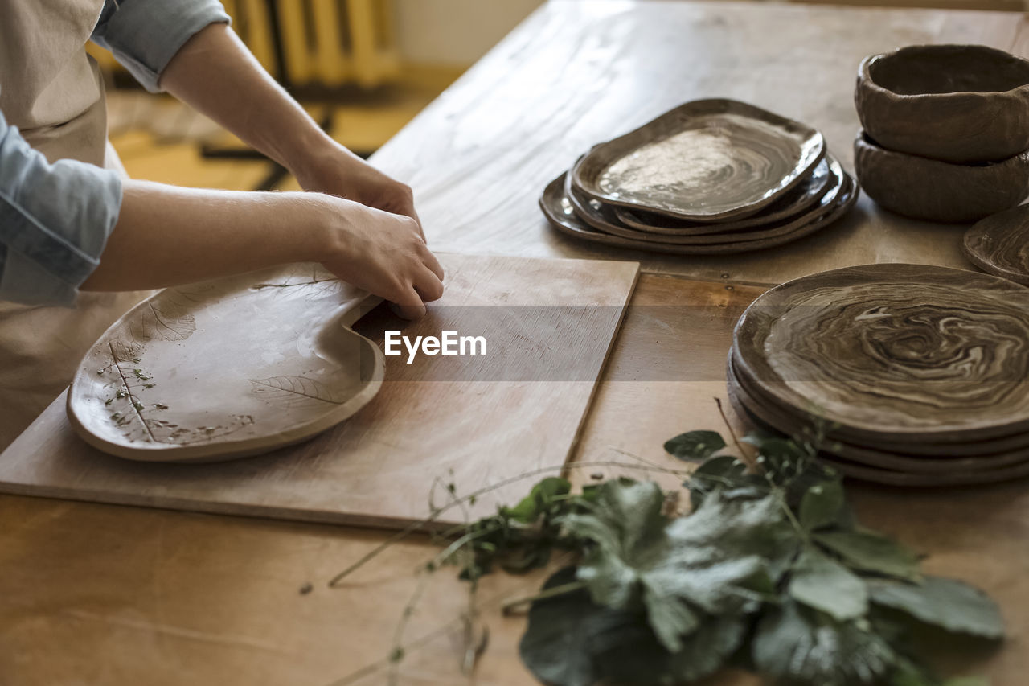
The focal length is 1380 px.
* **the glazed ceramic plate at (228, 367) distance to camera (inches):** 41.7
